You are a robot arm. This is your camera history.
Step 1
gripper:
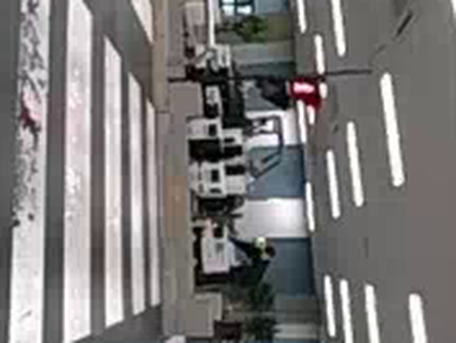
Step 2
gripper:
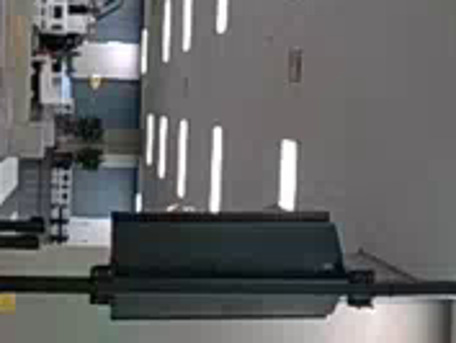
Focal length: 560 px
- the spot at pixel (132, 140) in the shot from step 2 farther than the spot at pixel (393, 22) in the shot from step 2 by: 9.45 m
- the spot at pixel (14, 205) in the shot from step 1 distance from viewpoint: 2.43 m
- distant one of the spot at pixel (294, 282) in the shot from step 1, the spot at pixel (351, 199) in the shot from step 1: the spot at pixel (294, 282) in the shot from step 1
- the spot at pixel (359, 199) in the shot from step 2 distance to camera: 3.55 m
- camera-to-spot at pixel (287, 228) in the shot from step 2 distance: 1.85 m
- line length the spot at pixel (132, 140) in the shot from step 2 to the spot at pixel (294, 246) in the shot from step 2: 11.08 m
